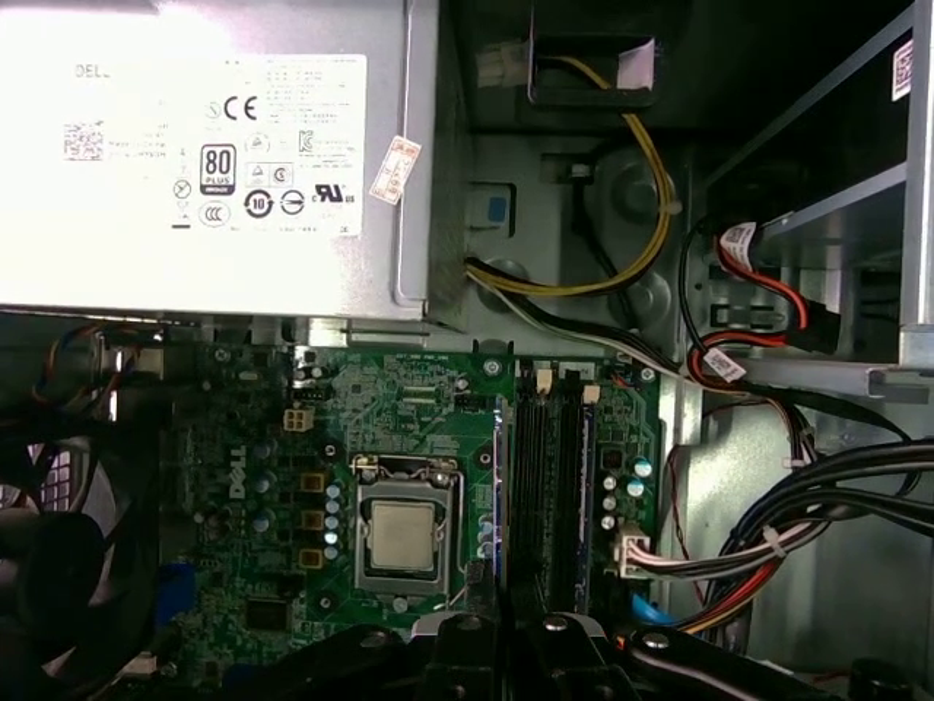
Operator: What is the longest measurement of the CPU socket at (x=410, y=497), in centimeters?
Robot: 7 centimeters.
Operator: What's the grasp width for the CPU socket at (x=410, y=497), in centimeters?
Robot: 5 centimeters.
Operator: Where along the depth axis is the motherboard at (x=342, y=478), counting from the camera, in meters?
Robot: 0.28 meters.
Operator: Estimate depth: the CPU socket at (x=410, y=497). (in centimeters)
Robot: 27 centimeters.
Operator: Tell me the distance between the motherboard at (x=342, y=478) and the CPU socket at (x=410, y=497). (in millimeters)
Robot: 35 millimeters.
